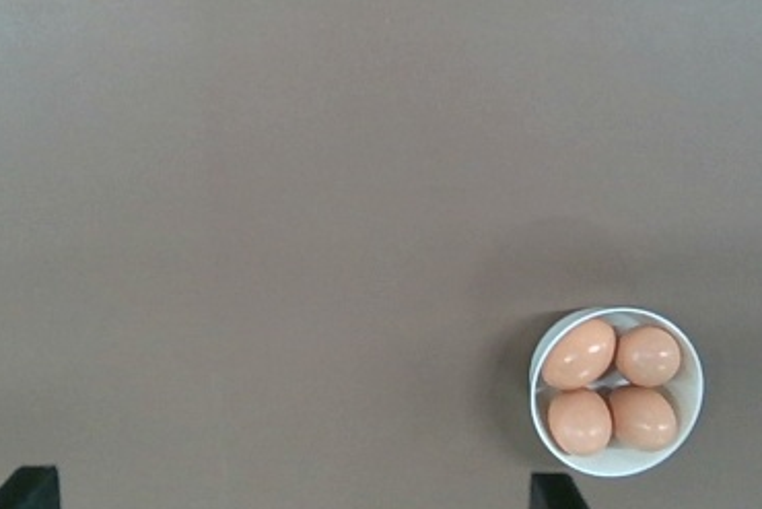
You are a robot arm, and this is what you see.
Operator: If you ran np.flipud on the photo, which side would the white bowl located at (618, 462) appear on, left or right?
Robot: right
Operator: Compared with the spot now at the image centre, does the white bowl located at (618, 462) slip out of the picture earlier or later when the camera turns left?
Robot: earlier
Operator: I want a half-size crop that includes the smooth orange-brown egg located at (581, 355). Which half do I discard, right or left?
Robot: left
